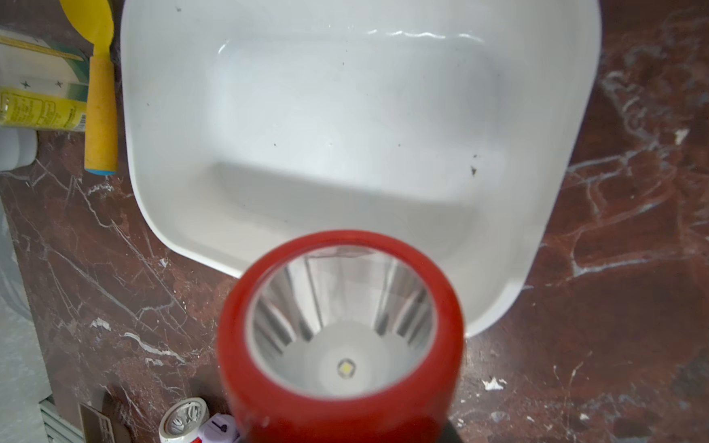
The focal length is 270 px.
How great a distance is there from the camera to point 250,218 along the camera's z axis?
9.26 inches

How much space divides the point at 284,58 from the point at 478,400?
0.884ft

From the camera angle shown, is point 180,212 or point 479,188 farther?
point 180,212

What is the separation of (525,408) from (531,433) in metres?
0.018

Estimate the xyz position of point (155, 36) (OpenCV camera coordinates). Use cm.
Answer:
(-12.9, -11.2, 17.4)

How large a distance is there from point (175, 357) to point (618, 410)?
0.410 m

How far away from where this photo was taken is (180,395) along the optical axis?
335 mm

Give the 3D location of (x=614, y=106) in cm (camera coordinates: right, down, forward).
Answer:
(13.2, -5.5, 14.4)

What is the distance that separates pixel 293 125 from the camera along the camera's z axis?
0.675 feet

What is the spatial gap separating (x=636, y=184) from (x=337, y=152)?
0.556 feet

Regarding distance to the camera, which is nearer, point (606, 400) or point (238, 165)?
point (606, 400)

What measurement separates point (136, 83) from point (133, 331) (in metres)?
0.313

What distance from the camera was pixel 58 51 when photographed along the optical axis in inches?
10.08

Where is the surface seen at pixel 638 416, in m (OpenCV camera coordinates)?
(0.167, 0.107, 0.166)

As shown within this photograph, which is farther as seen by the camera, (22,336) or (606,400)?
(22,336)

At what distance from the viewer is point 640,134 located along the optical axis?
14.2 cm

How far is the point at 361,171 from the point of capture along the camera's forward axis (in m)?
0.194

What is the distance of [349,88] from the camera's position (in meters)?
0.186

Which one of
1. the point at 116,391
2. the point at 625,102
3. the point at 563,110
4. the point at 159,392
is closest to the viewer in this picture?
the point at 563,110

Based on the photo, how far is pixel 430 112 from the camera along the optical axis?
17.2cm

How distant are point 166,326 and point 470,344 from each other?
333 millimetres

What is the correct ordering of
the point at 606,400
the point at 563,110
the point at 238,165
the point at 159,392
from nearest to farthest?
the point at 563,110 → the point at 606,400 → the point at 238,165 → the point at 159,392

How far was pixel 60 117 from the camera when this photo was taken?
26.3 cm
